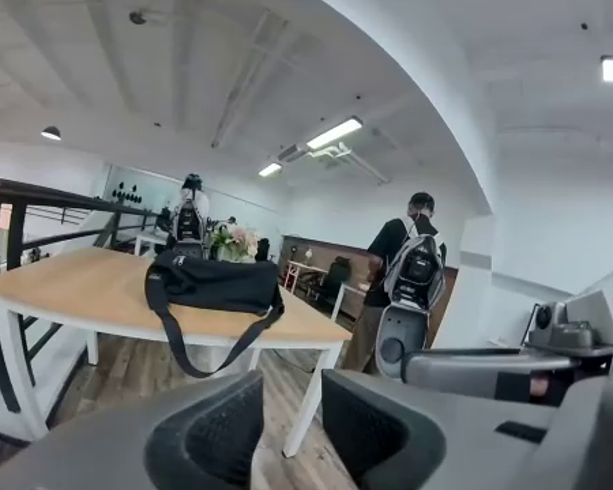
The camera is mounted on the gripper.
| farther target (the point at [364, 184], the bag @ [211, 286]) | The point at [364, 184]. |
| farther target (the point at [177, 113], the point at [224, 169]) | The point at [224, 169]. |
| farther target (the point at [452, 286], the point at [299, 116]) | The point at [299, 116]. |
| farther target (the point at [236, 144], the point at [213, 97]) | The point at [236, 144]. |
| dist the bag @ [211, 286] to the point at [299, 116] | 3.88 m. |
